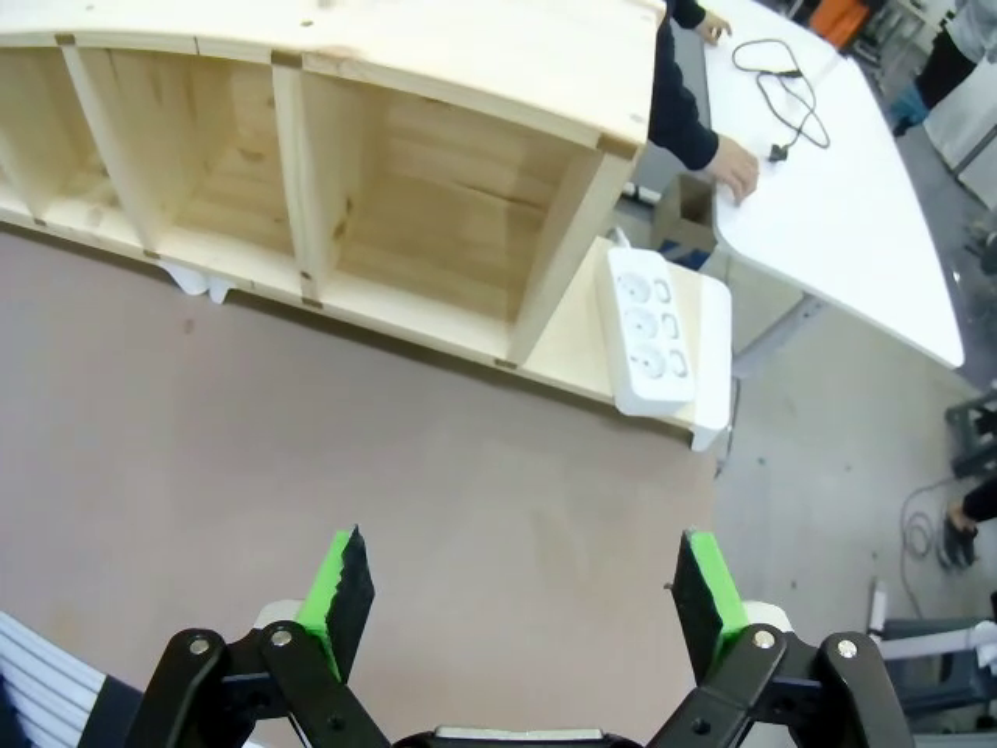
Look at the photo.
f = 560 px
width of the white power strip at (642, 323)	80 millimeters
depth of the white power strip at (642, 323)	539 millimeters
